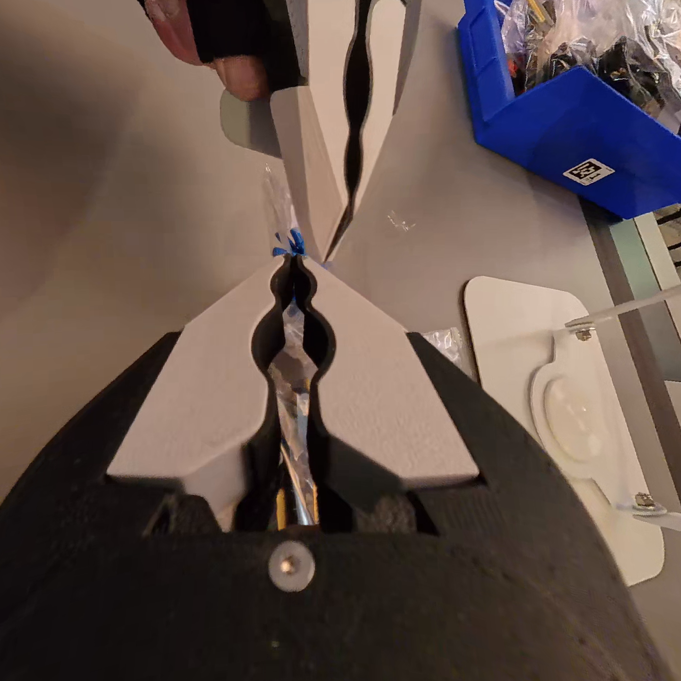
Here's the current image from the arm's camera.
From point (531, 129), how far is point (121, 251)? [m]
0.379

Can you tell if point (657, 511) is more than 0.7 m away from the camera?
Nope.

Give the range difference of point (473, 347) relative to point (121, 251). [m]
0.124

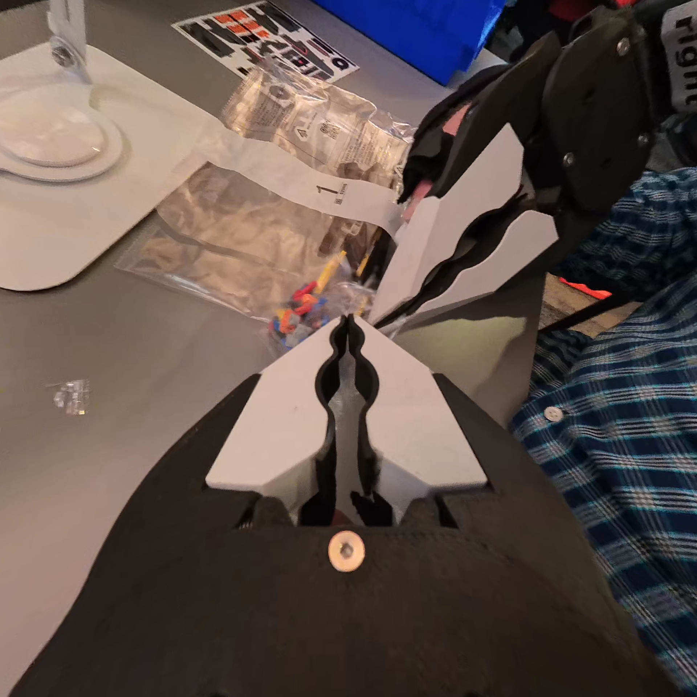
From point (425, 180), how far is point (496, 36)? [m]
3.519

Can you tell if point (496, 36) is more than 1.5 m away from the camera?
Yep.

